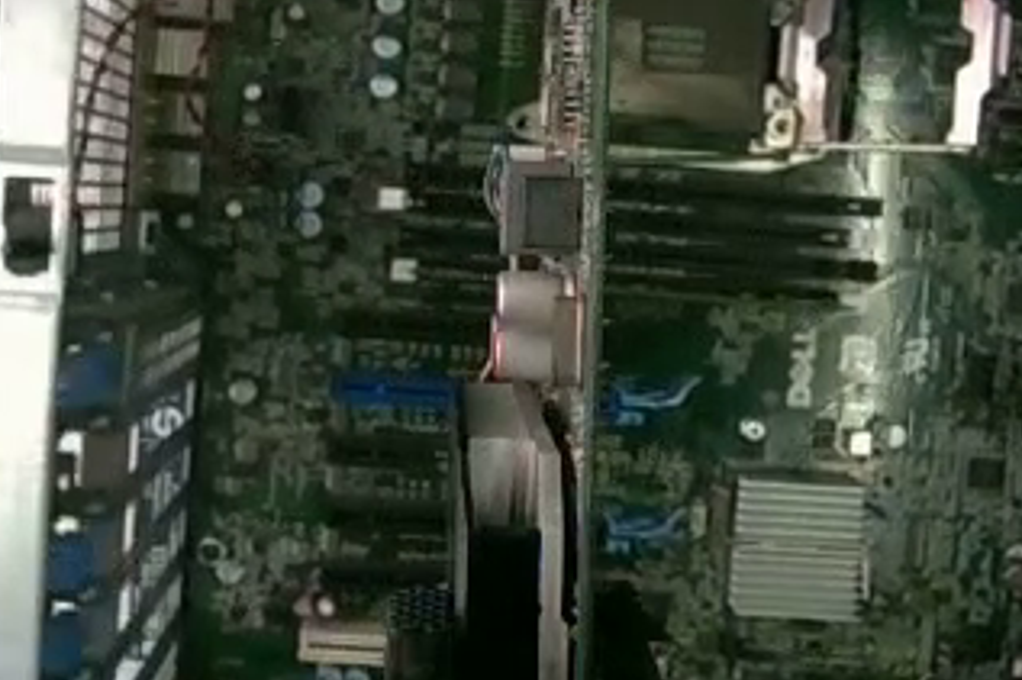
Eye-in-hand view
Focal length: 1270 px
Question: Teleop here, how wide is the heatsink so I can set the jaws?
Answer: roughly 46mm

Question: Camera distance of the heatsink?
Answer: roughly 408mm

